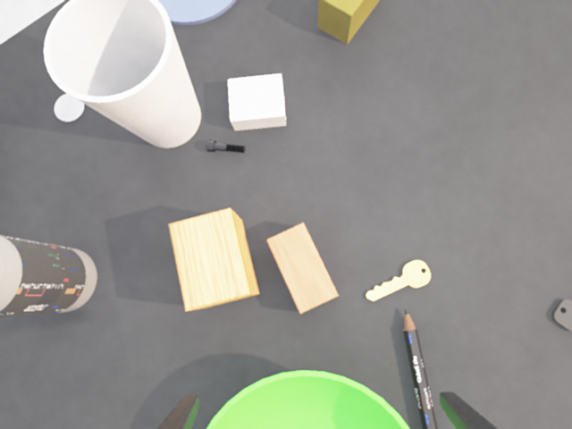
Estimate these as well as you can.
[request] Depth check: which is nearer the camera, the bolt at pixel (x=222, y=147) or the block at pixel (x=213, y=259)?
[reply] block
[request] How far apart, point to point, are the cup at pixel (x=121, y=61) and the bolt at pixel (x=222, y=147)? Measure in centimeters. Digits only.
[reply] 9.1
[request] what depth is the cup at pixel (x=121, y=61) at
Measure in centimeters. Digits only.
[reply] 27.9
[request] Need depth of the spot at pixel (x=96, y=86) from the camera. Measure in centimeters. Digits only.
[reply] 26.5
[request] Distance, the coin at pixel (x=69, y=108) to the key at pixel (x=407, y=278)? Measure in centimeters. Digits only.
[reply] 30.0
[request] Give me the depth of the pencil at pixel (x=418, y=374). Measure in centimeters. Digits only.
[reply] 26.4
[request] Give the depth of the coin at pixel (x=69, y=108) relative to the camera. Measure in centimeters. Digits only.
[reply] 32.6
